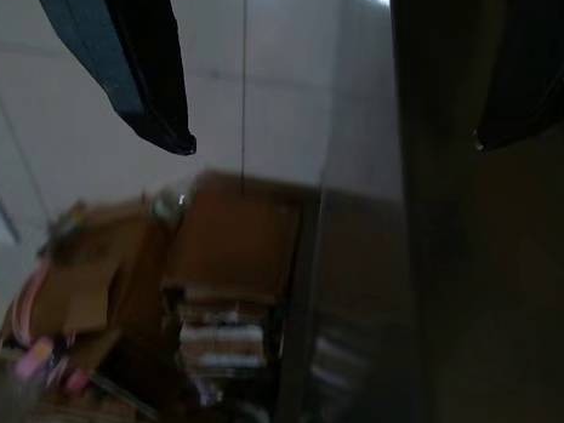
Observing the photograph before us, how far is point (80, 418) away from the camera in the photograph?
1.15 meters

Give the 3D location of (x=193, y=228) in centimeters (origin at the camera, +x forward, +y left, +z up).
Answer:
(101.3, 17.5, -3.3)

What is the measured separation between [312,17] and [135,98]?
32.03 inches

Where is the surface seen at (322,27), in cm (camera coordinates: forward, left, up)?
(83.8, -6.7, 30.9)

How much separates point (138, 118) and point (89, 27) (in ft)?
0.06

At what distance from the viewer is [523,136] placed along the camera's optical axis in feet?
0.32

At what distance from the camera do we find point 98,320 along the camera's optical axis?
1040 millimetres

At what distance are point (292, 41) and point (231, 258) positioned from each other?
1.369 feet

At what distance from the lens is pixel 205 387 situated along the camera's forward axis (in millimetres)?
1050

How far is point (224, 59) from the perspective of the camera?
0.88 m

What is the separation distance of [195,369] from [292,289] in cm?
24.7

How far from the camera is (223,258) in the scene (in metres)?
0.98

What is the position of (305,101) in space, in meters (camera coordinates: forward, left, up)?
(0.900, -0.041, 0.198)

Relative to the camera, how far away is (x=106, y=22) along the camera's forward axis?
0.07 m

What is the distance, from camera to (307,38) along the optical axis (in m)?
0.85

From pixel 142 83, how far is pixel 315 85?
2.738ft

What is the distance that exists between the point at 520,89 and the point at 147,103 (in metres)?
0.07

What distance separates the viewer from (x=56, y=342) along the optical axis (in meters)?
1.06
